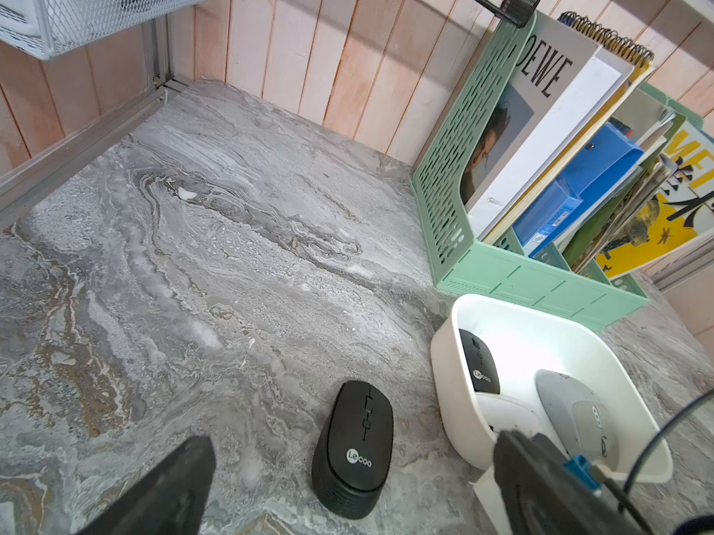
Query: the camera and the black mouse near (355, 449) more than 30 centimetres apart?
Result: no
Query: how far away is the surface at (577, 388) from the camera in this shot
Report lengths in centimetres.
Result: about 34.1 centimetres
Query: Depth to the surface at (484, 224), please. Report lengths in centimetres.
Result: about 40.8 centimetres
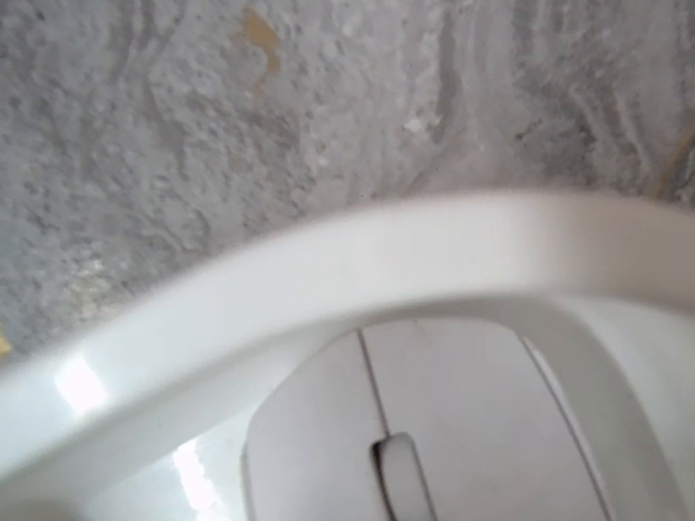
Query: the camera and the surface at (10, 185) more than 20 centimetres apart?
Result: no
Query: how far away is the surface at (345, 410) from the camera in this shot
Report lengths in centimetres.
Result: about 8.9 centimetres
Query: Depth to the surface at (395, 126), please. Report lengths in centimetres.
Result: about 10.3 centimetres
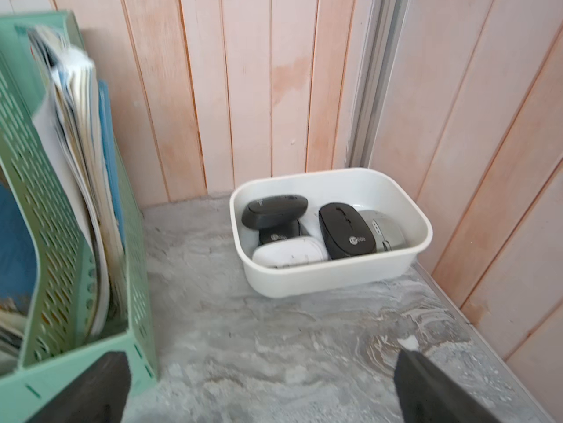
Query: the camera and the surface at (266, 382) more than 20 centimetres apart?
Result: yes
Query: how far away is the white storage box near (315, 280) from the camera in this shot
Report lengths in centimetres.
Result: about 34.9 centimetres
Query: Depth to the surface at (110, 410), please. Report lengths in centimetres.
Result: about 8.4 centimetres
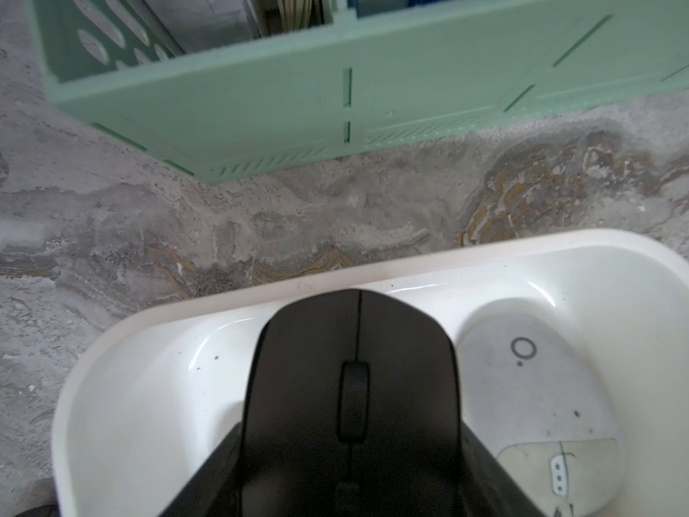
Query: the camera and the surface at (526, 271) more than 24 centimetres apart?
Result: no
Query: how far away is the black mouse near (351, 358) from the camera in this shot
Report lengths in centimetres.
Result: about 7.3 centimetres
Query: Depth to the surface at (391, 81), please. Report lengths in centimetres.
Result: about 9.8 centimetres
